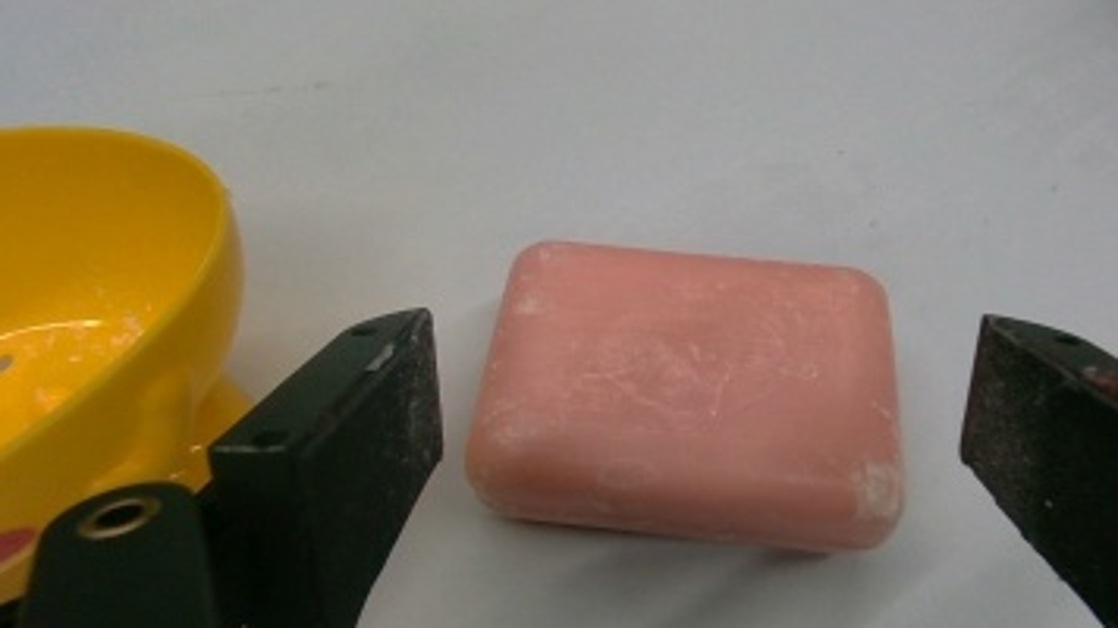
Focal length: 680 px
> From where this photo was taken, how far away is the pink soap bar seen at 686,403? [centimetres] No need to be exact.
around 12 centimetres
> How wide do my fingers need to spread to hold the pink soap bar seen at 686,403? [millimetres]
around 74 millimetres
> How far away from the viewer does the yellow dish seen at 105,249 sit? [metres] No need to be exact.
around 0.13 metres
